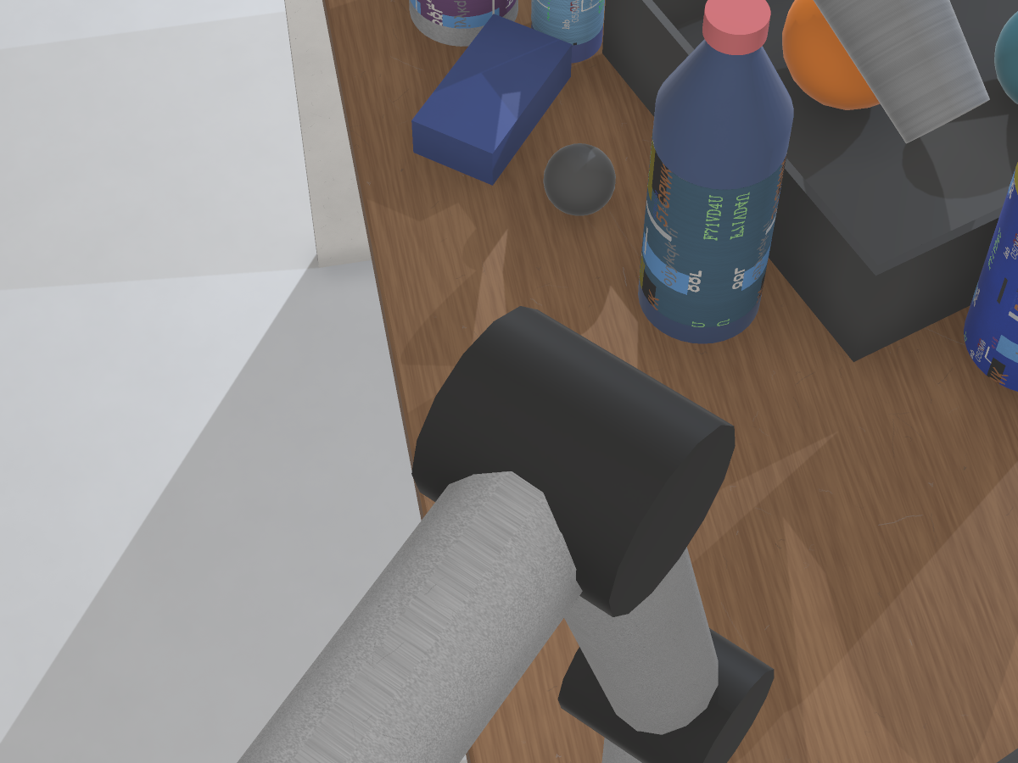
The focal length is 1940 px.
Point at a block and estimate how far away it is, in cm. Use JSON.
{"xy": [492, 99], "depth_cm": 110.2}
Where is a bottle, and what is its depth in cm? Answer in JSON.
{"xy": [714, 179], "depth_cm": 92.8}
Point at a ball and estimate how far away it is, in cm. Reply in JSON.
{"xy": [579, 179], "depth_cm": 105.7}
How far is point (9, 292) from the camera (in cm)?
207.3
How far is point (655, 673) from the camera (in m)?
0.620
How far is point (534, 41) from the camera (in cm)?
112.8
